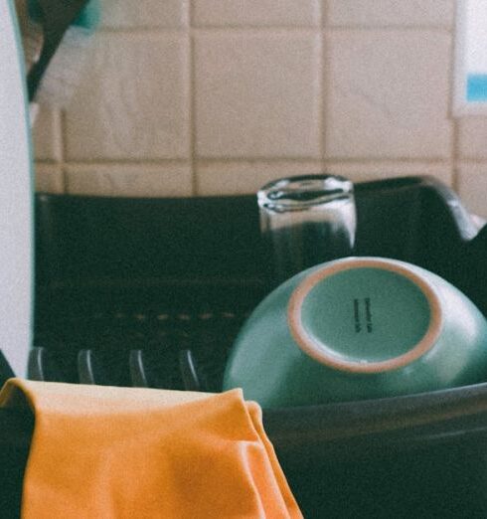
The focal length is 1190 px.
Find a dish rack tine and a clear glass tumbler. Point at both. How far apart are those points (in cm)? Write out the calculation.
Dish rack tine: pixel (189, 371), depth ≈ 69.0 cm
Clear glass tumbler: pixel (306, 222), depth ≈ 70.2 cm
Difference across the image ≈ 11.1 cm
Depth difference = 70.2 − 69.0 = 1.2 cm
Straight-line distance = √(difference across the image² + depth difference²) = √(11.1² + 1.2²) = 11.2 cm
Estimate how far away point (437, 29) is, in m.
0.815
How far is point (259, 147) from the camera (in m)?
0.840
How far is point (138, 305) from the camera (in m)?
0.811
